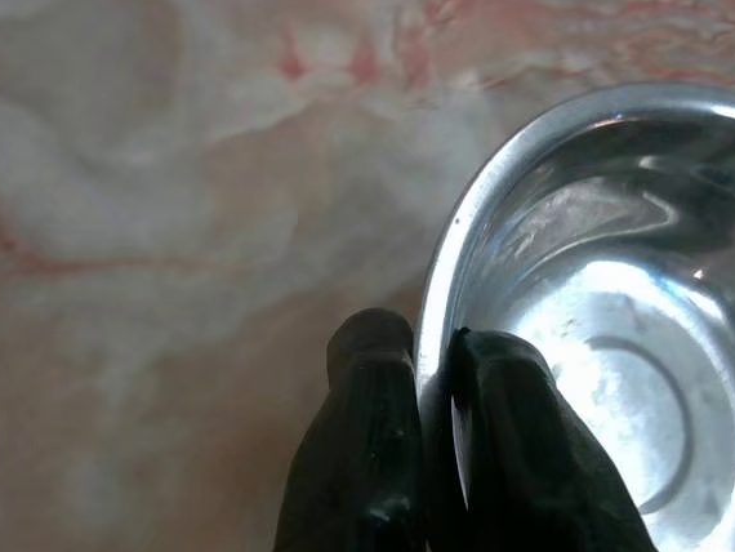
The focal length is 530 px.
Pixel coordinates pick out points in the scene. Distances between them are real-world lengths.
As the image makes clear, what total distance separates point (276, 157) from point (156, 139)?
3.4 cm

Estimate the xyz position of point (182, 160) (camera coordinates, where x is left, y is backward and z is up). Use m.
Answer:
(0.052, -0.148, 0.033)

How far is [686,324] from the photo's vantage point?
14.4 centimetres

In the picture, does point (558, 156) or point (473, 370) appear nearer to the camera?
point (473, 370)

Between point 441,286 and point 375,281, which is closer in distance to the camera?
point 441,286

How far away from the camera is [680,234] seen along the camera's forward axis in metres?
0.140

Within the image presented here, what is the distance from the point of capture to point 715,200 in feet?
0.435

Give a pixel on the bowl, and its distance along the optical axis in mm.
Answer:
(613, 365), 137 mm

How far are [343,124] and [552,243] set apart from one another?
0.073 metres

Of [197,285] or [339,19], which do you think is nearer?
[197,285]

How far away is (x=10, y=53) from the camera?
15.1 cm

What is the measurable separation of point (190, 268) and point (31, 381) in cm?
4.4

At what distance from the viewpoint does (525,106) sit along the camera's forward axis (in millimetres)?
179

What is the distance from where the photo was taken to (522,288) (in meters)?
0.141

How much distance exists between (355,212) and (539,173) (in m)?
0.060

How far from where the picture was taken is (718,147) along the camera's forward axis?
0.388ft

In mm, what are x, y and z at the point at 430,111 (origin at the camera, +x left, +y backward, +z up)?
(-21, -170, 54)

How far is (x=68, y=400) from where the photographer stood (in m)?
0.121
